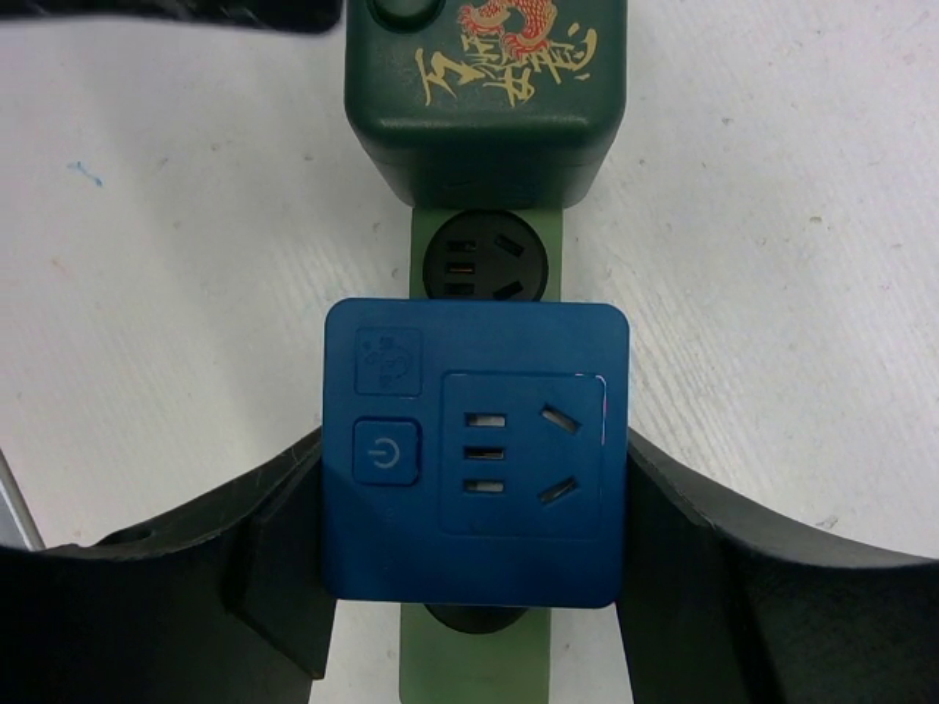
true width of the blue cube plug seen at (474, 417): 0.06 m
